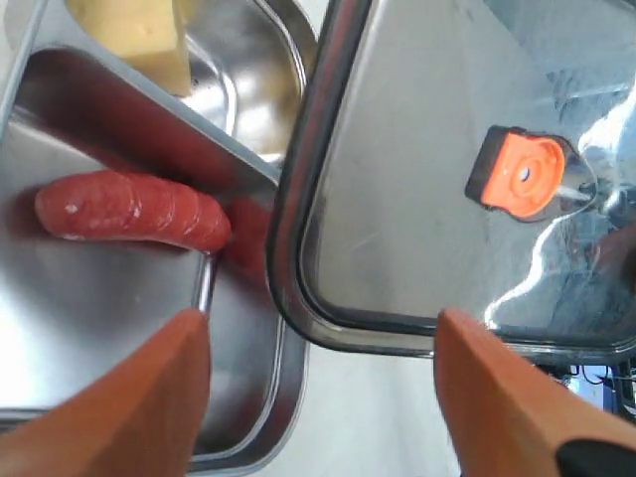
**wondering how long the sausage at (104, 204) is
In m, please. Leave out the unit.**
0.089

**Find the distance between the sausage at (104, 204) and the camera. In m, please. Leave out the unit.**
0.193

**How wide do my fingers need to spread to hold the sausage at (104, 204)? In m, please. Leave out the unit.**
0.029

